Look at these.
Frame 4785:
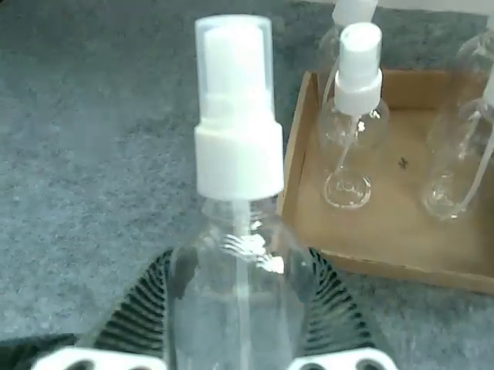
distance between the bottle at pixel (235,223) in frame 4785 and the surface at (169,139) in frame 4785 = 260 mm
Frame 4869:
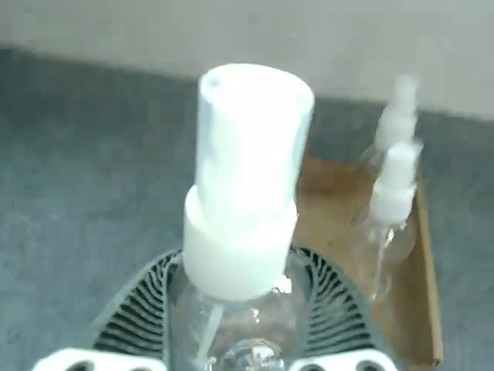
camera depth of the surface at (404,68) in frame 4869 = 367 mm
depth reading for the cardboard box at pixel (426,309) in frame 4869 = 252 mm
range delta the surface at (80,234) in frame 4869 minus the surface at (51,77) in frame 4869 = -182 mm
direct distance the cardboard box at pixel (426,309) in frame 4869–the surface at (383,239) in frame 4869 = 73 mm
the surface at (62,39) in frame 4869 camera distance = 536 mm
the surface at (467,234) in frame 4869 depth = 310 mm
